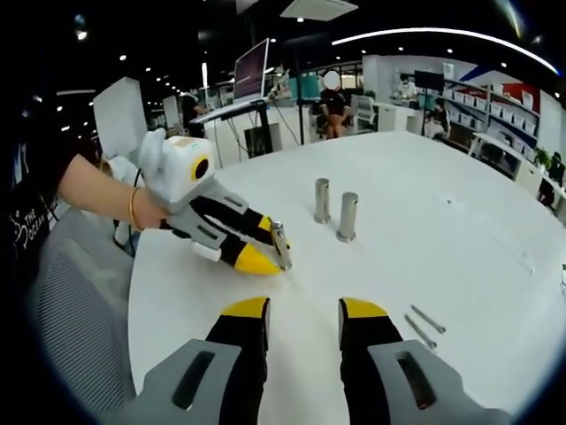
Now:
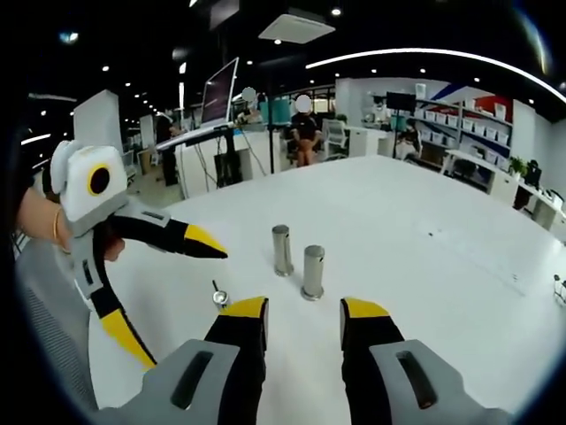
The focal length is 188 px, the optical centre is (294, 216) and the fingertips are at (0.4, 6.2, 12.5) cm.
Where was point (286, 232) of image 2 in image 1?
[327, 183]
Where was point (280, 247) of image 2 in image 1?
[321, 197]
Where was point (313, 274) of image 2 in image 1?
[348, 217]
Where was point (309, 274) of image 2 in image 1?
[344, 218]
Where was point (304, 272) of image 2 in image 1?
[341, 216]
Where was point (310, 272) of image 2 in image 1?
[346, 216]
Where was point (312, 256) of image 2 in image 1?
[348, 199]
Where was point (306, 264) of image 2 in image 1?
[343, 208]
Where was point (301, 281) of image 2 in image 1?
[337, 225]
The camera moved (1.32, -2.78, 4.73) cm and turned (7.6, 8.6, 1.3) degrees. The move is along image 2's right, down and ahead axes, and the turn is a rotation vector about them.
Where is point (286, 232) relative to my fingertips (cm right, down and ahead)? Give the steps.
In image 1: (327, 183)
Lens distortion: small
Corrected for the turn = (327, 183) rotated by (-7.6, -8.6, -1.3) degrees = (298, 208)
Disparity in y = 208 - 232 = -24 px
Pixels from centre = 208 - 216 = -8 px
Depth = (focal length · move down - pixels from centre · move ahead) / disparity = (188 · (-2.78) - (-8) · 4.73) / (-24) = (-522.64 - (-37.84)) / (-24) = -484.8 / (-24) = 20.2 cm
Right of the camera = (x - centre x) · depth / focal length = (286 - 294) · 20.2 / 188 = -0.9 cm
Down from the camera = (y - centre y) · depth / focal length = (232 - 216) · 20.2 / 188 = 1.7 cm
Offset = (right, down, depth) - fingertips = (-0.9, 1.7, 20.2) - (0.4, 6.2, 12.5) = (-1.3, -4.5, 7.7) cm
Between the fingers? no
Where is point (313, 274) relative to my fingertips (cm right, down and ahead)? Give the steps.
In image 1: (348, 217)
Lens distortion: too large to triangulate
Depth ≈ 17.8 cm
Right of the camera ≈ 1.8 cm
Down from the camera ≈ 5.7 cm
Offset = (right, down, depth) - fingertips = (1.8, 5.7, 17.8) - (0.4, 6.2, 12.5) = (1.4, -0.5, 5.3) cm
Between the fingers? no
